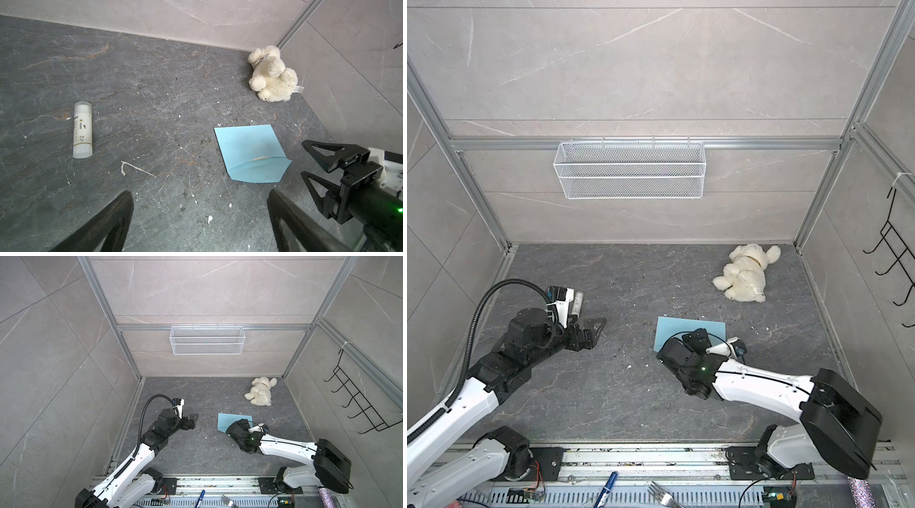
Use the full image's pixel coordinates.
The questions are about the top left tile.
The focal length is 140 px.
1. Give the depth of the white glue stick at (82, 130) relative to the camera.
24.0 cm
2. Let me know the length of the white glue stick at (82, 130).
9.9 cm
